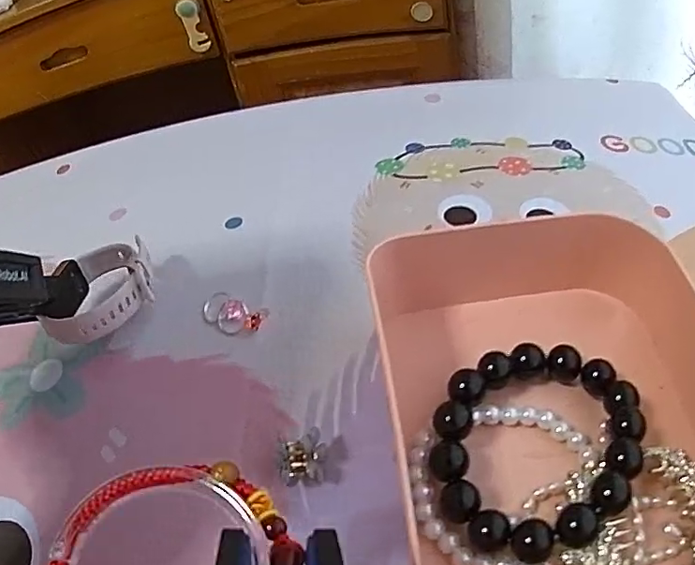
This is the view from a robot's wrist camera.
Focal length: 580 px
line length the surface at <101, 348> to the surface at <320, 119> (centimetres): 22.7
camera range to the surface at <503, 153> (centimetres): 35.0
nearer the camera, the surface at <188, 191> or the surface at <101, 348>: surface at <101, 348>
depth at the surface at <635, 107> (centimetres): 38.5
